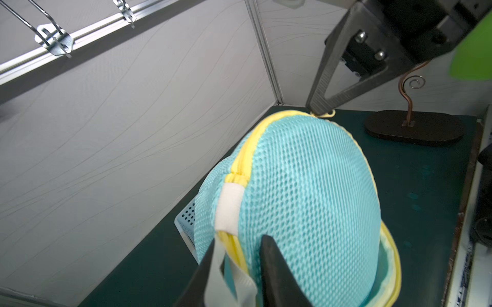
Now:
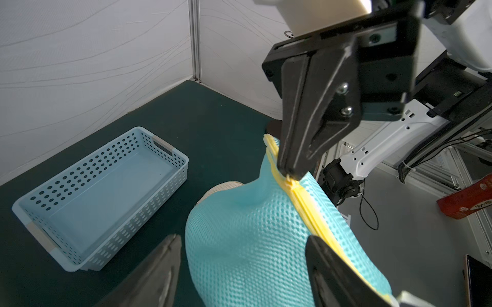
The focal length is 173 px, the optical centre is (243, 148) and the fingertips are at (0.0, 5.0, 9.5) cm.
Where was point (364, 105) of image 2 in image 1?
[411, 46]
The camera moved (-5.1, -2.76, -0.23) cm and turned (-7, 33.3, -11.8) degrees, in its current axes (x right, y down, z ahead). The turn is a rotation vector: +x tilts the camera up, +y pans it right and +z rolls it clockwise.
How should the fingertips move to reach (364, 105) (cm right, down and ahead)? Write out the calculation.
Same point in image 1: (411, 46)
Lens distortion: small
Corrected for the turn = (411, 46) rotated by (7, -33.3, 11.8) degrees = (294, 71)
Disparity in x = 294 − 364 = -70 px
Pixels from centre = 294 − 243 = 51 px
Depth = (focal length × move right − pixels from centre × move ahead) ÷ disparity = (173 × (-5.1) − 51 × (-0.23)) ÷ (-70) = (-882.3 − (-11.73)) ÷ (-70) = -870.57 ÷ (-70) = 12.4 cm
Right of the camera ≈ 8.7 cm
Down from the camera ≈ -2.9 cm
From the fingertips = (right, down, depth) − fingertips = (8.7, -2.9, 12.4) − (0.0, 5.0, 9.5) = (8.7, -7.9, 2.9) cm
Between the fingers? no
